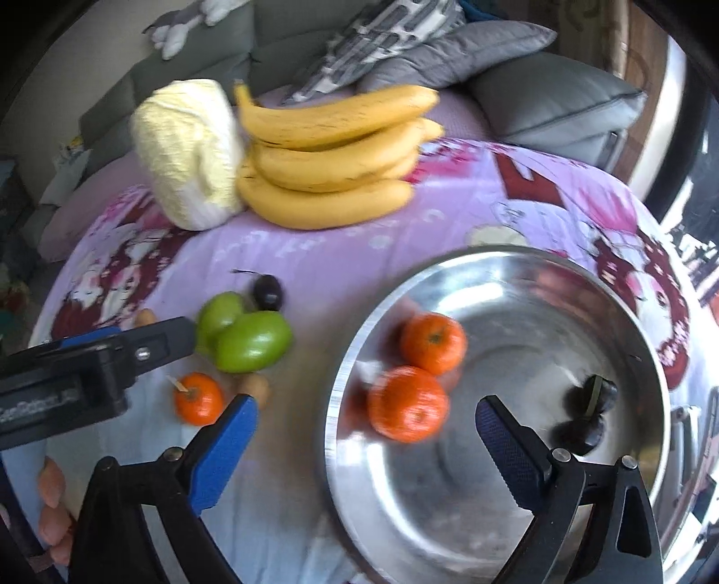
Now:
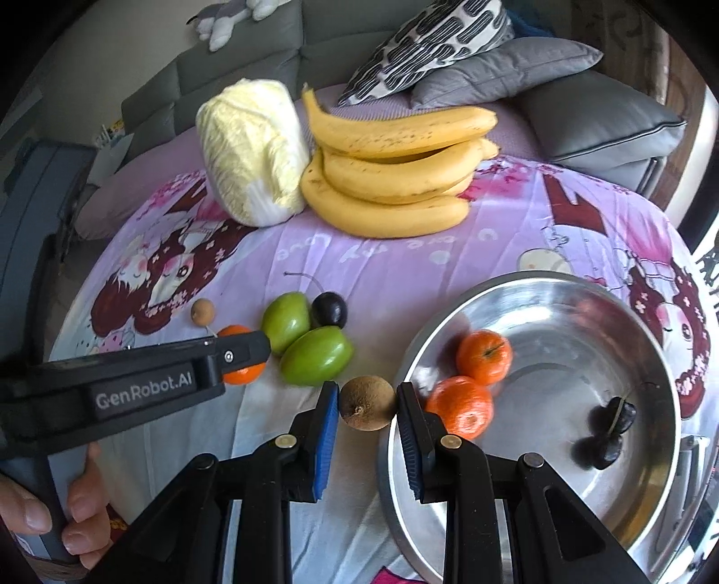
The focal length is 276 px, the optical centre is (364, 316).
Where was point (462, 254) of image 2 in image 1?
[405, 237]
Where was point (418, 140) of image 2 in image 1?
[349, 123]
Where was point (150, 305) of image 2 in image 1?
[102, 321]
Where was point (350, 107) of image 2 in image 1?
[295, 104]
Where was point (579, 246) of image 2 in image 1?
[535, 220]
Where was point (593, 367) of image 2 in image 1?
[564, 345]
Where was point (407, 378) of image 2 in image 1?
[343, 373]
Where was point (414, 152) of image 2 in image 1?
[347, 136]
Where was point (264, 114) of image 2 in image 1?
[193, 112]
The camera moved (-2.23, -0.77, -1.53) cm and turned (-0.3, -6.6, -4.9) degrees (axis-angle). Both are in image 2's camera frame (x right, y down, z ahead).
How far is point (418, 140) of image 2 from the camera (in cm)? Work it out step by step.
Same point in image 1: (349, 123)
Lens distortion: too large to triangulate
Estimated depth ≈ 20.4 cm
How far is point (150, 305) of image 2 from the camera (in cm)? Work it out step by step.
Same point in image 1: (102, 321)
Lens distortion: too large to triangulate
Estimated depth ≈ 27.7 cm
